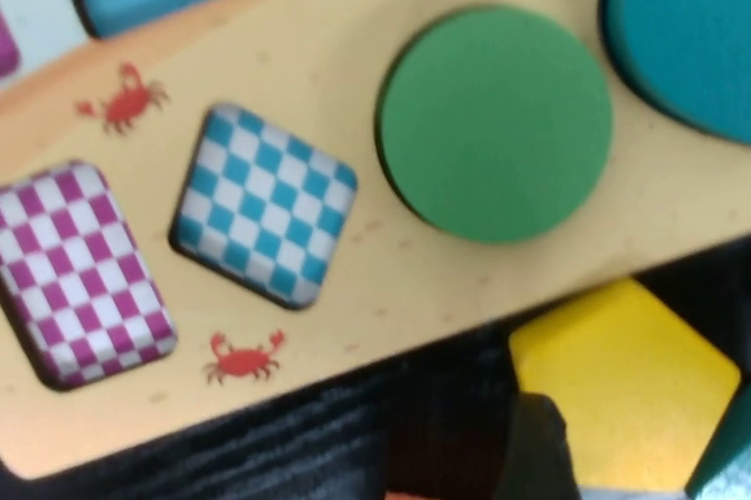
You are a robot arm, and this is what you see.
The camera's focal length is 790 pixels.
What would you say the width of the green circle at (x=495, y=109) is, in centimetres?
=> ~3.8cm
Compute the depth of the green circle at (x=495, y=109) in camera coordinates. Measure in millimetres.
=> ~127mm
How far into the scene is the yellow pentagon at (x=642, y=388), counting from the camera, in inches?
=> ~5.4in
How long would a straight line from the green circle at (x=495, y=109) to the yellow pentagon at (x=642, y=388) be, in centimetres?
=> ~5.4cm
